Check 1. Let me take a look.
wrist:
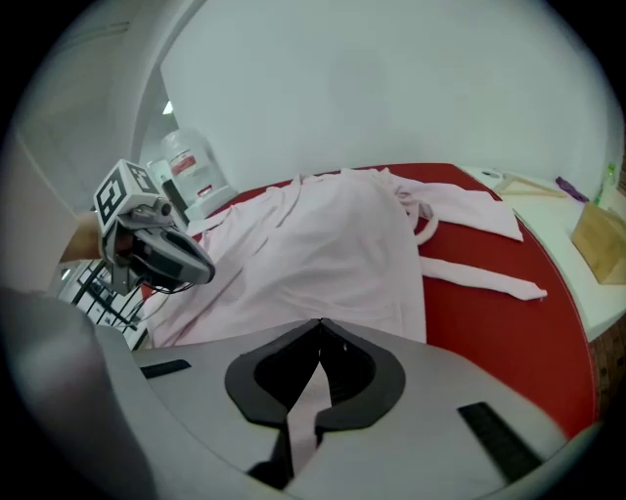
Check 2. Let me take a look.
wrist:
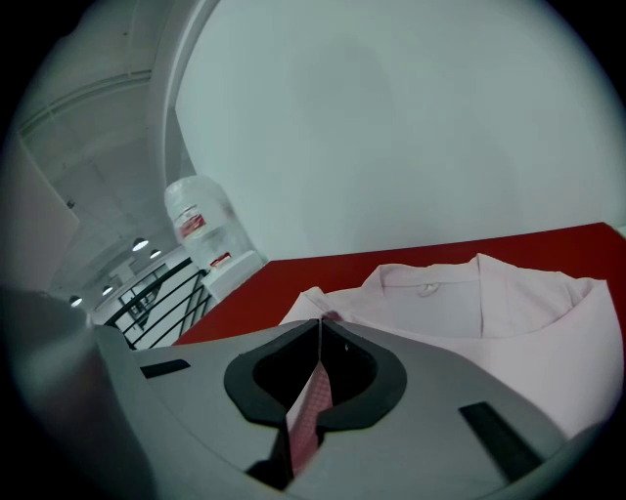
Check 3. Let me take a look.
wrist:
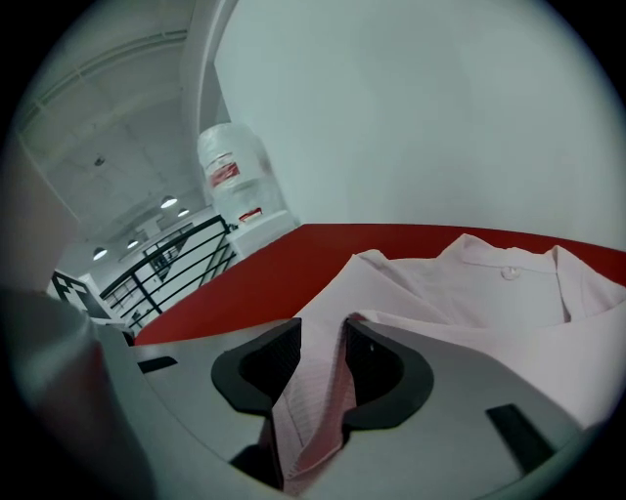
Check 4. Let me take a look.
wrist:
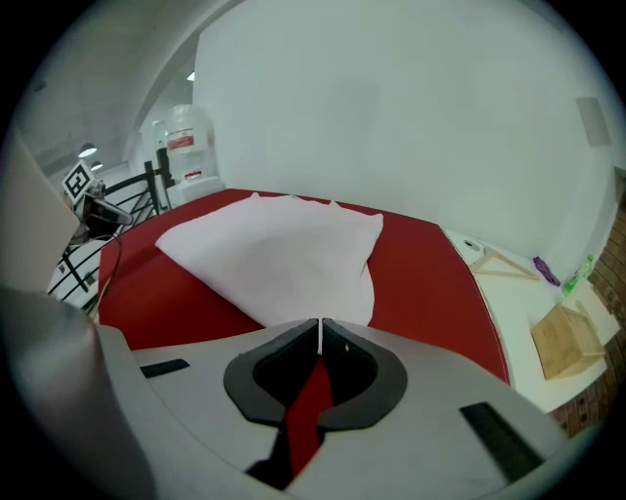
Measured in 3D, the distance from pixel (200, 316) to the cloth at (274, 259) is 15 cm.
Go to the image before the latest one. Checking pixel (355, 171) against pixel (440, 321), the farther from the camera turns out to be pixel (355, 171).
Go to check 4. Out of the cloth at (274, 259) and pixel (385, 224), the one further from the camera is pixel (385, 224).
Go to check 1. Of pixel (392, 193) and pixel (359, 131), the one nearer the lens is pixel (392, 193).
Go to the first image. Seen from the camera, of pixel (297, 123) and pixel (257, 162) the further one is pixel (257, 162).
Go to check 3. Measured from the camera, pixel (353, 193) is 41 cm away.
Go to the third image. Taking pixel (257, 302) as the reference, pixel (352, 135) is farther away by 6 cm.
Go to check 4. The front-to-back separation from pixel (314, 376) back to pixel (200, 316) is 3 cm.
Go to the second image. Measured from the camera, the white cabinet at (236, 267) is 61 cm away.
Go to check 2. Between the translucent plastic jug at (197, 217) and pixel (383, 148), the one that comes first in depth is pixel (383, 148).
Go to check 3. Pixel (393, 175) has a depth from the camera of 30 cm.
